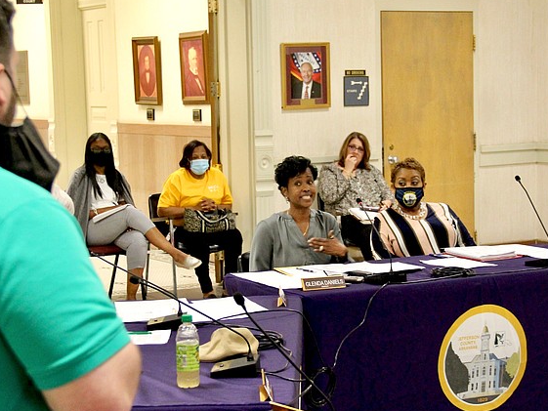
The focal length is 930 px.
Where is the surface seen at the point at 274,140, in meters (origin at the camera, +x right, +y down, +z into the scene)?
(0.01, -0.48, 6.91)

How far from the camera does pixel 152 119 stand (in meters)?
8.88

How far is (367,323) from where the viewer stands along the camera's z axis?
11.4 feet

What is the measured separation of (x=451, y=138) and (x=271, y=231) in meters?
3.69

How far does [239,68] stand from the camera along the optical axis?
6.92m

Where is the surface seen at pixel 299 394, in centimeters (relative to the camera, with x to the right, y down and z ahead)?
(6, 44, 218)

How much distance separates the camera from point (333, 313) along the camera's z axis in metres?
3.41

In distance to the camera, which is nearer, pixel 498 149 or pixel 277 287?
pixel 277 287

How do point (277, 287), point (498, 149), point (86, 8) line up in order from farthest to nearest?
1. point (86, 8)
2. point (498, 149)
3. point (277, 287)

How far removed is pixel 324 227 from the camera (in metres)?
4.61

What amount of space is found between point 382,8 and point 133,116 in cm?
303

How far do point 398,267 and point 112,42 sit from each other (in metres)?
6.27

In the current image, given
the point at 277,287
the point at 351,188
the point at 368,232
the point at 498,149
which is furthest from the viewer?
the point at 498,149

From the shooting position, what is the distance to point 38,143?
3.61 ft

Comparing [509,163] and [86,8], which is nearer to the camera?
[509,163]

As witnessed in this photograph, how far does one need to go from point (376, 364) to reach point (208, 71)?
4.42m

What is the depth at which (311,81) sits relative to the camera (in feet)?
23.1

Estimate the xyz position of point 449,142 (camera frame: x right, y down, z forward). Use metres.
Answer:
(1.46, -0.53, 7.75)

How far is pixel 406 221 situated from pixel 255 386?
2499mm

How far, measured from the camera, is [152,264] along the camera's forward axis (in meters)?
8.24

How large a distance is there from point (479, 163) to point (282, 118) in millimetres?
1947

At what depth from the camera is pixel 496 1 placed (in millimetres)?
7896

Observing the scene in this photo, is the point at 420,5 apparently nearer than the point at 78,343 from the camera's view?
No
